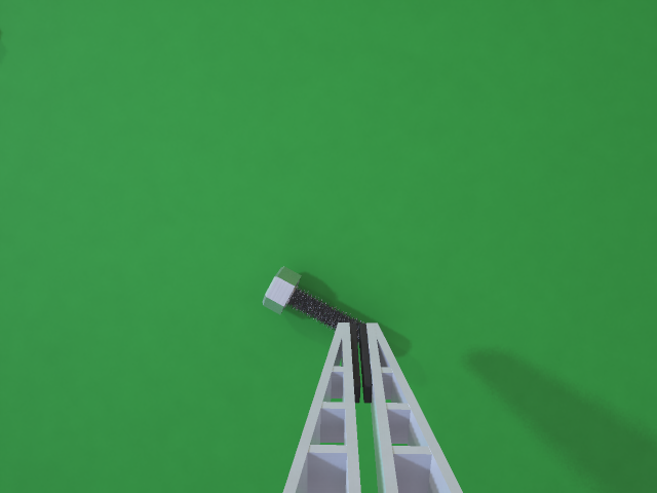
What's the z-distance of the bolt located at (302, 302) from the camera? Around 20.5cm.
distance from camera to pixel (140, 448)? Around 21.4cm.
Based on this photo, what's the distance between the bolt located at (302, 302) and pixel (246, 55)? Around 8.5cm.
